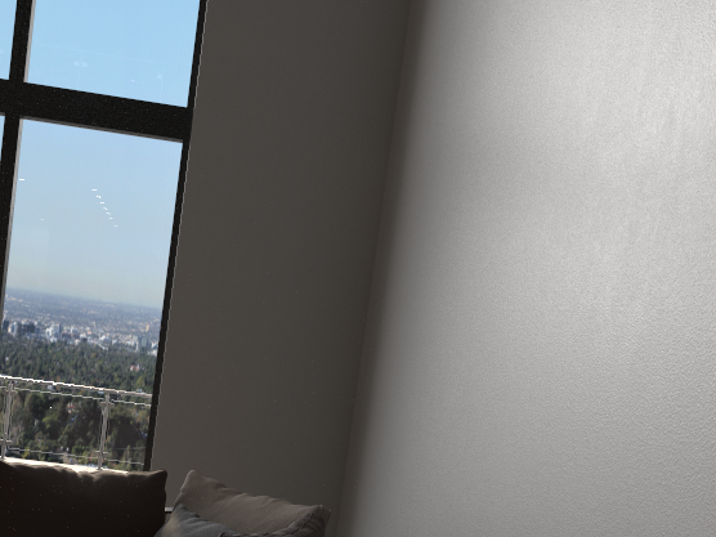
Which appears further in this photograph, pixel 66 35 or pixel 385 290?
pixel 66 35

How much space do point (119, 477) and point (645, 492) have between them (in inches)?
105

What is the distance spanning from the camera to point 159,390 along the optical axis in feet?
18.2

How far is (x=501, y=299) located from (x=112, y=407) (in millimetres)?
2828

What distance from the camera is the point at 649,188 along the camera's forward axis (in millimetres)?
2502

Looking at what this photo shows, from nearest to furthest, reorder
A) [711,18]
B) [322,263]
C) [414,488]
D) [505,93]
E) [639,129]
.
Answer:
[711,18], [639,129], [505,93], [414,488], [322,263]

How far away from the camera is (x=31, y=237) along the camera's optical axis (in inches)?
220

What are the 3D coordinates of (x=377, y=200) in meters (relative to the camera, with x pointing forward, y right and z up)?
(5.62, 0.09, 0.32)

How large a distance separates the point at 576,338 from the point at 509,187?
0.87 m

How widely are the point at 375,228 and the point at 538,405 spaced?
2749 mm

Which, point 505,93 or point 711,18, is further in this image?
point 505,93

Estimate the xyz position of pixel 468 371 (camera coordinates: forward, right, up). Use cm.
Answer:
(365, 35, -33)

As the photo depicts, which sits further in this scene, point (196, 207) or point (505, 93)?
point (196, 207)

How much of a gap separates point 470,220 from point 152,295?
2274 millimetres

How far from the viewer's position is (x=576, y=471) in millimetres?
2615

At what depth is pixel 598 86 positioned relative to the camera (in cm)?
292

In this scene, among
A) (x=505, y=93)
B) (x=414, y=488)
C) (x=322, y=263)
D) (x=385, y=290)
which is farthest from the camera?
(x=322, y=263)

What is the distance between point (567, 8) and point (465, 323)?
3.40 feet

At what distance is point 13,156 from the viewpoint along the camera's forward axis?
18.0ft

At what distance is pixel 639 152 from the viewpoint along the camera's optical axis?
259 centimetres

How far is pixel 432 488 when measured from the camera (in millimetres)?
3854

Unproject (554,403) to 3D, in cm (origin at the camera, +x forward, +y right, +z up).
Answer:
(283, 49, -34)

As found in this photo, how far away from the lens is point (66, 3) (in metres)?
5.66
